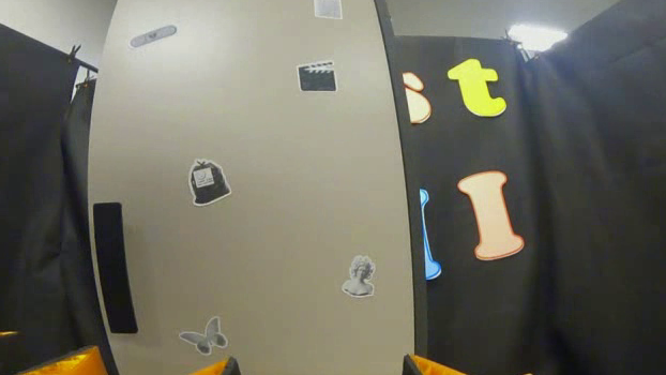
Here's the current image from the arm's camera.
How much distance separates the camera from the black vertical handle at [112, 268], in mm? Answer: 268 millimetres.
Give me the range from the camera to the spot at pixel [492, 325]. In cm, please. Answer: 80.4 centimetres.
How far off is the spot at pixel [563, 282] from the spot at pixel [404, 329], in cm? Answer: 76.4 centimetres.
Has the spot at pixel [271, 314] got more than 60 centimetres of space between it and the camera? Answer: Nope.
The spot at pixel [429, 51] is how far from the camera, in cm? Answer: 118.8 centimetres.
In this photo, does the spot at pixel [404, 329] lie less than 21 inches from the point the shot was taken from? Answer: Yep.
